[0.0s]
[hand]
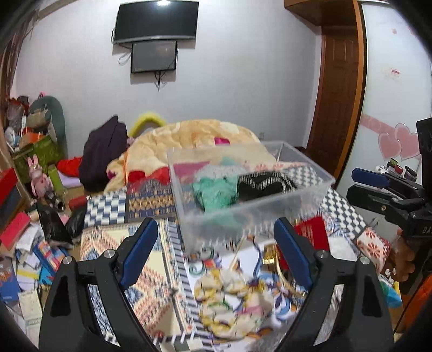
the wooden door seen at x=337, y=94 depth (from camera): 150.9 cm.
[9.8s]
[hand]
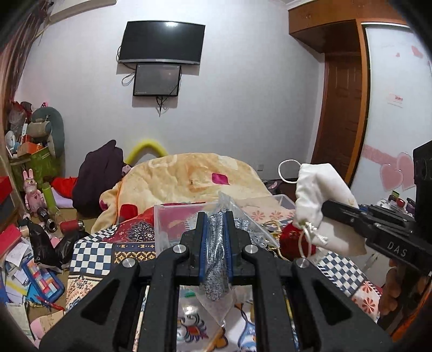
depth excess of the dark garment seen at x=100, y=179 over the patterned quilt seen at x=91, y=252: 42.3 cm.
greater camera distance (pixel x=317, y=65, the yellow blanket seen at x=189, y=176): Pixel x=317, y=65.
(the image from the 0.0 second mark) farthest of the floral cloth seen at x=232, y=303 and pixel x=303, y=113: Pixel x=303, y=113.
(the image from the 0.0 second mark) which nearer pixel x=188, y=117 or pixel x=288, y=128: Pixel x=188, y=117.
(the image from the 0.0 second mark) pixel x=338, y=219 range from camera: 25.5 cm.
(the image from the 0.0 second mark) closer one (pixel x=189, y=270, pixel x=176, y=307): Pixel x=176, y=307.
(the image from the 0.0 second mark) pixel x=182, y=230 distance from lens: 16.6 cm.
